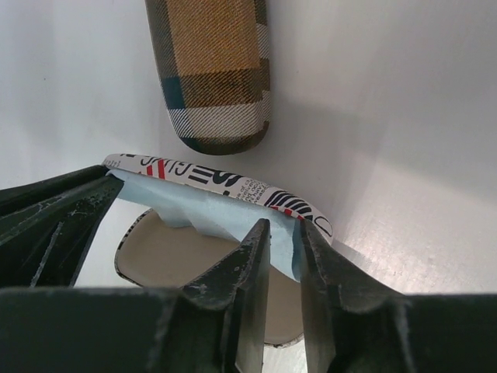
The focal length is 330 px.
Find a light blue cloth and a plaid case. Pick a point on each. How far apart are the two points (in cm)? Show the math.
Light blue cloth: pixel (222, 217), depth ≈ 17.6 cm
Plaid case: pixel (210, 38), depth ≈ 15.9 cm
Difference in the image plane ≈ 8.7 cm
Depth difference = 17.6 − 15.9 = 1.7 cm
Total distance = √(difference in the image plane² + depth difference²) = √(8.7² + 1.7²) = 8.9 cm
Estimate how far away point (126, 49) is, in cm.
24.3
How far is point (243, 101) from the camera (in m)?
0.167
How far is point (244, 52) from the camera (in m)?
0.161
